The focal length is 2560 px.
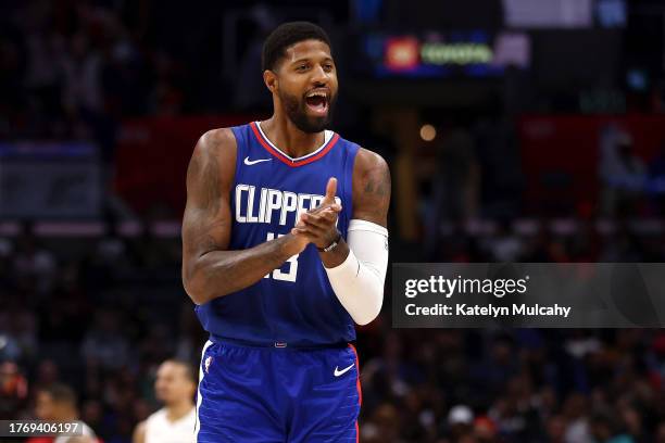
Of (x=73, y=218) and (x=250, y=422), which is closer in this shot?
(x=250, y=422)

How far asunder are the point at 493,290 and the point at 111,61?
86.3ft

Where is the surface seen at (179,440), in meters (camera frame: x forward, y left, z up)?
(16.50, 0.98, -1.41)

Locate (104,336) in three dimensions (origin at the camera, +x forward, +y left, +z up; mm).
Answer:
(28750, 2554, -1286)

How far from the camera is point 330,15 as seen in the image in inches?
1582

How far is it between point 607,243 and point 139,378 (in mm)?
6092

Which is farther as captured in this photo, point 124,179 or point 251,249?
point 124,179

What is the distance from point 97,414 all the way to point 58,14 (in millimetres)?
14781

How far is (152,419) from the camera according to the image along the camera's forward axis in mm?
16984

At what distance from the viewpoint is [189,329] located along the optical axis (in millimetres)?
27234

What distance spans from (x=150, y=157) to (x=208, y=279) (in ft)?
78.2

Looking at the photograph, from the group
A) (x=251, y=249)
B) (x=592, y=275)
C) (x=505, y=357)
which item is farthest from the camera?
(x=505, y=357)

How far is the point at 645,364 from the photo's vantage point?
84.4 ft

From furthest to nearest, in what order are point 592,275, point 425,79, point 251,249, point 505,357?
point 425,79 → point 505,357 → point 592,275 → point 251,249

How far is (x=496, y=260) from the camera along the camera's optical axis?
94.5 ft

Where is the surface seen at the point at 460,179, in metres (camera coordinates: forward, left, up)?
(31.25, -1.56, 0.51)

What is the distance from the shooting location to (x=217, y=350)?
8586mm

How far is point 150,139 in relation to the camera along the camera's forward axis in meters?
31.9

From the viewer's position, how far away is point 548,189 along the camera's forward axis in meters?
32.2

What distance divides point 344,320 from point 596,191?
77.3ft

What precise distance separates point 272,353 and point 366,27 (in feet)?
75.0

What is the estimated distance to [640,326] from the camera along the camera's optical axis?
31.7ft

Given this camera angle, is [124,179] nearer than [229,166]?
No
